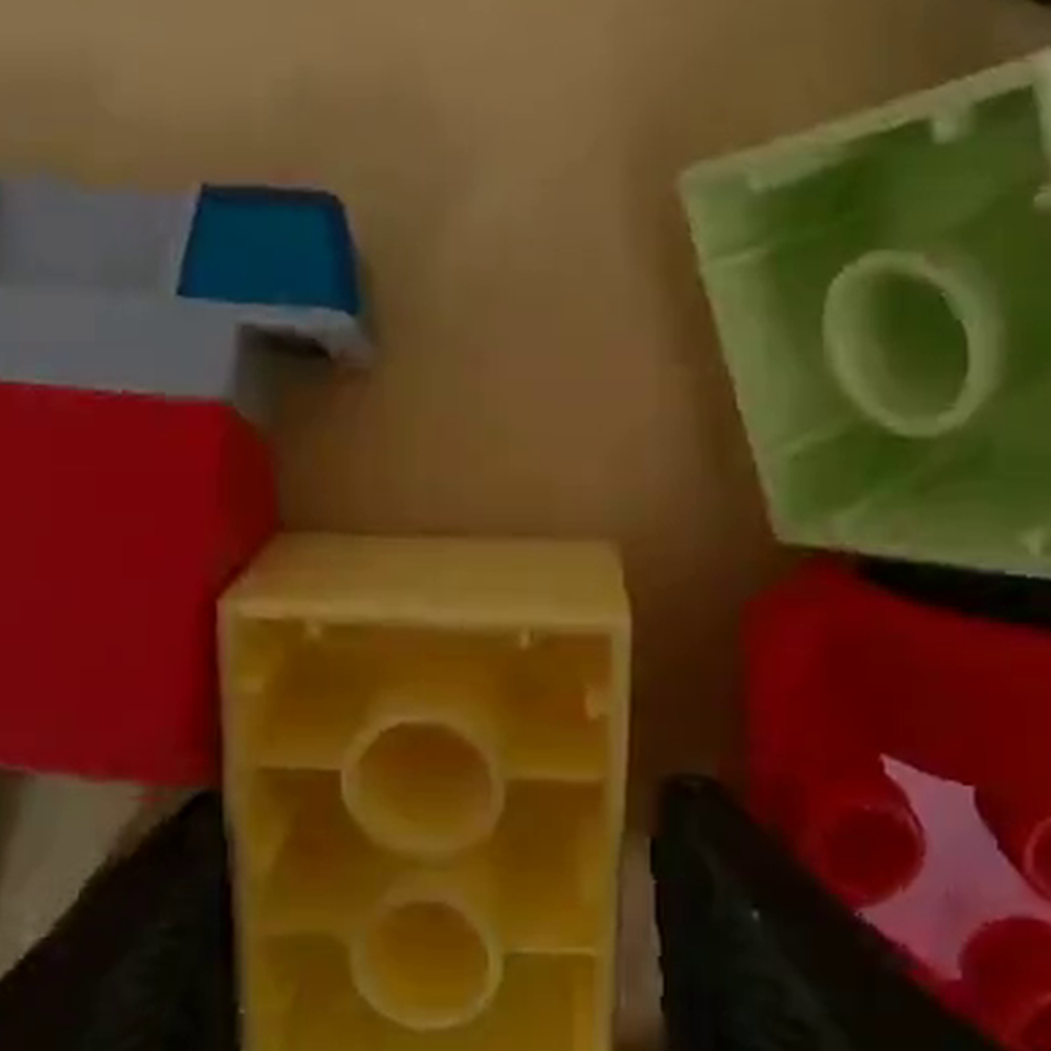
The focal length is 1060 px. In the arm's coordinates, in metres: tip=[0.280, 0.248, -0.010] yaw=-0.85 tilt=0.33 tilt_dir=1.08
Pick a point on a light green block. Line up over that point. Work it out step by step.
Light green block: at (1000, 288)
Going straight down, the gripper lands at: (453, 843)
Error right in the image ~ 0.038 m
Error up in the image ~ 0.049 m
Image right, in the arm's axes = (cos(yaw), sin(yaw)) = (cos(-0.85), sin(-0.85)) = (0.660, -0.751)
Image up, in the arm's axes = (-sin(yaw), cos(yaw)) = (0.751, 0.660)
Move = error right * image right + error up * image up = 0.038 * (0.660, -0.751) + 0.049 * (0.751, 0.660) = (0.062, 0.004) m
Goal = tip + move = (0.280, 0.248) + (0.062, 0.004) = (0.342, 0.252) m
Distance to move = sqrt(0.062**2 + 0.004**2) = 0.062 m
Lined up before moving (within 0.02 m)? 0.062 >= 0.02, so no
